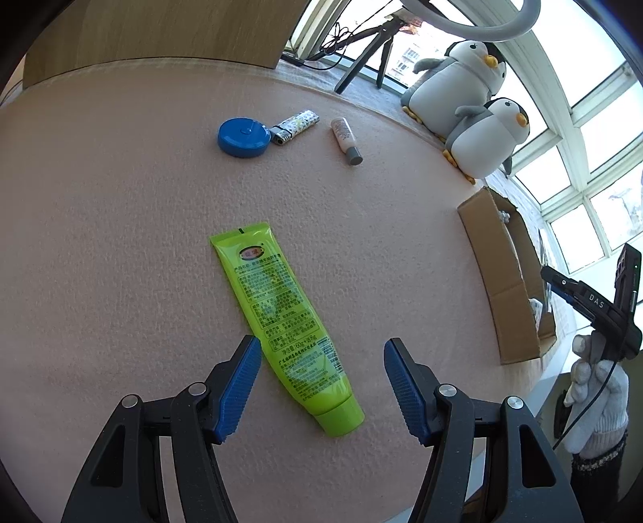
Give me the depth of the green tube at (281, 318). Measure in inches. -> 6.0 in
How much extra distance from the camera does point (429, 135) have compared with point (197, 225), in inches? -> 11.1 in
What's nearer the camera in this picture, point (509, 194) or the blue disc at (243, 137)? -> the blue disc at (243, 137)
